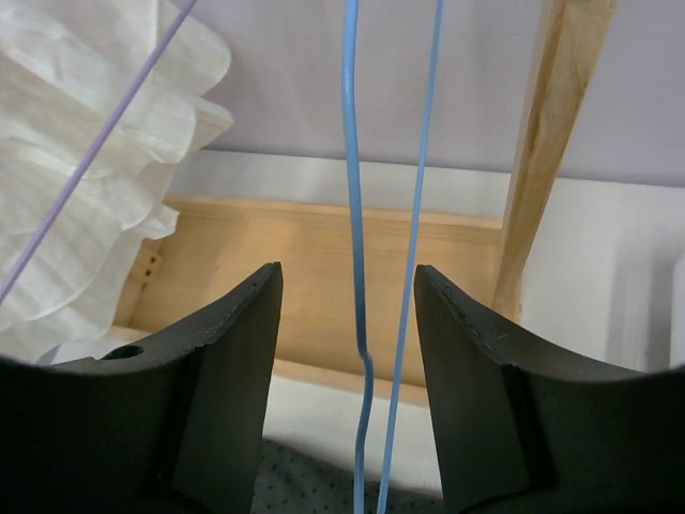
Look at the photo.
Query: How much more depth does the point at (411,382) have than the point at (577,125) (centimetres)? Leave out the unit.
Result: 8.4
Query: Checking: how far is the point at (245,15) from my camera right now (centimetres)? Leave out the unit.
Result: 42.7
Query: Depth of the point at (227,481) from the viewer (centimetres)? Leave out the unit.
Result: 9.0
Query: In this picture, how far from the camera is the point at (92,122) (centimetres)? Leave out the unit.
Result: 37.6
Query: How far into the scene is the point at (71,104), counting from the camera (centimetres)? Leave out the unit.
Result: 35.9
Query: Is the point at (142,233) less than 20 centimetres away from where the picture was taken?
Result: No
